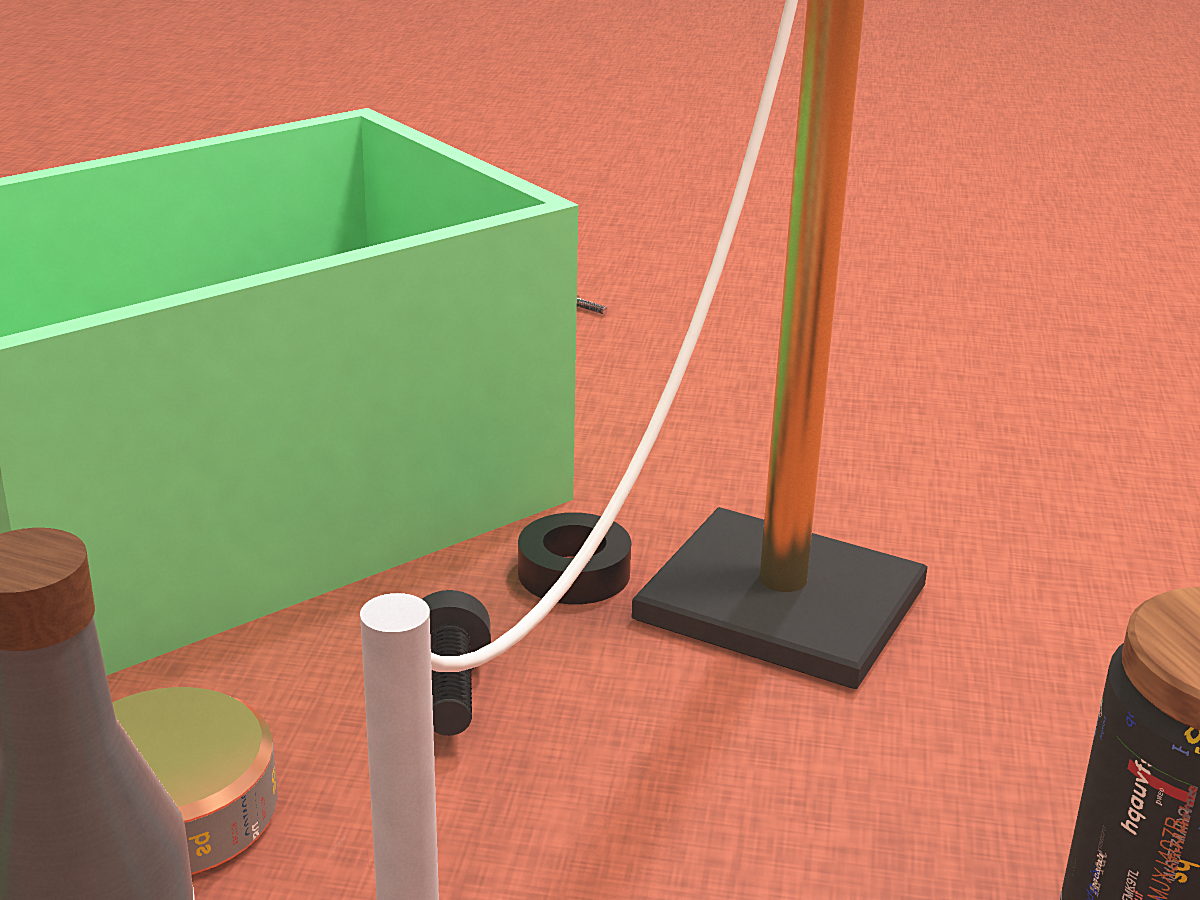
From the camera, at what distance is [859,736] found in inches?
28.15

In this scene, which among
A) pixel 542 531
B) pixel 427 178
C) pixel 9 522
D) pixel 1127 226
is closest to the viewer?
pixel 9 522

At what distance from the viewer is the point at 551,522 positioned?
0.832 m

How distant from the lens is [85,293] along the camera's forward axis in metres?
0.868

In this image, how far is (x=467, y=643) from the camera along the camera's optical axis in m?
0.731

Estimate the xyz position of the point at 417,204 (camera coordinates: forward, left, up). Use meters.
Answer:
(0.911, 0.102, 0.138)

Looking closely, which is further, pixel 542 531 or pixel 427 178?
pixel 427 178

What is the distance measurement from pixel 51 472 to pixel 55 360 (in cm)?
5.0

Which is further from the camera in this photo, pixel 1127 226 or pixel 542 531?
pixel 1127 226

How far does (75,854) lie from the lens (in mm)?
418

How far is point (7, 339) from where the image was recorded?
2.153 feet

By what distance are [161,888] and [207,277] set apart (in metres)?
0.531

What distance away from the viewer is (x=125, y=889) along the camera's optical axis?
426mm

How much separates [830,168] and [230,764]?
0.346 metres

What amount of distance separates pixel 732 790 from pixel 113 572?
289mm

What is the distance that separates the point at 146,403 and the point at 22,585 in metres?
0.318

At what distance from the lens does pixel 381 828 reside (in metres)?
0.489

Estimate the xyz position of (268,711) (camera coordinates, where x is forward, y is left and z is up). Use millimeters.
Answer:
(721, 147, -116)

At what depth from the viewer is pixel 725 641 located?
76.7 centimetres

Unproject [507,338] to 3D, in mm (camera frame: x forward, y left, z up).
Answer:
(815, 46, 56)

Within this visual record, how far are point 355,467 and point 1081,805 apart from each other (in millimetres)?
373

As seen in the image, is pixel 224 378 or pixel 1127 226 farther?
pixel 1127 226

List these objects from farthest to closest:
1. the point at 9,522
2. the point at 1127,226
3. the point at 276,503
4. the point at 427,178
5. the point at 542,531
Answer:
1. the point at 1127,226
2. the point at 427,178
3. the point at 542,531
4. the point at 276,503
5. the point at 9,522
